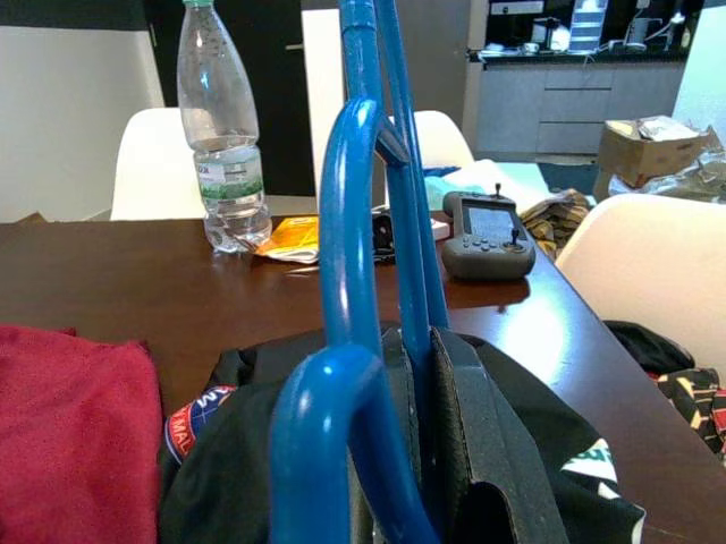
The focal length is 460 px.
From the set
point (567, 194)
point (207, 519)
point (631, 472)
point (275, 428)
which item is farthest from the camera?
point (567, 194)

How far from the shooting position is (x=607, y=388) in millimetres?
336

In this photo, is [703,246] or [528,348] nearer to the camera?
[528,348]

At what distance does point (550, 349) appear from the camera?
1.245 feet

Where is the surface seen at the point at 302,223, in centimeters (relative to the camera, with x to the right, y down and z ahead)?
(-8.7, -6.0, 65.1)

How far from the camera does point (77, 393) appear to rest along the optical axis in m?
0.32

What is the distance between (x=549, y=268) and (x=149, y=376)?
416 mm

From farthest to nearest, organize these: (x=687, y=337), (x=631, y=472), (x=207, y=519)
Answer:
(x=687, y=337), (x=631, y=472), (x=207, y=519)

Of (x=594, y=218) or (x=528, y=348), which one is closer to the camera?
(x=528, y=348)

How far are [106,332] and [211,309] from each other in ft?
0.32

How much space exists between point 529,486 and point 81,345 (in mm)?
409

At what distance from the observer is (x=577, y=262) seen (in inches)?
26.20

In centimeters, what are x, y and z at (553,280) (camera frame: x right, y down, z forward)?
(20.3, 1.5, 49.1)

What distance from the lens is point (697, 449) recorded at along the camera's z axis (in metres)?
0.28

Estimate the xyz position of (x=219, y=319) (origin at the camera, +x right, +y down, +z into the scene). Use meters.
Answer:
(-0.141, 0.052, 0.449)

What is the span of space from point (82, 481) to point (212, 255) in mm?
361

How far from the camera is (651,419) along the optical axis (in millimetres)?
308

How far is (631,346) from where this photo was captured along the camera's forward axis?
2.054 ft

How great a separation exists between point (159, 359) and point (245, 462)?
0.22m

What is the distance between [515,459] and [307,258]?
0.49 m

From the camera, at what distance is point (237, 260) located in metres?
0.57

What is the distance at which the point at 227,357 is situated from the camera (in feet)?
1.06

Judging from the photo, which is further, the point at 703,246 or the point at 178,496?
the point at 703,246
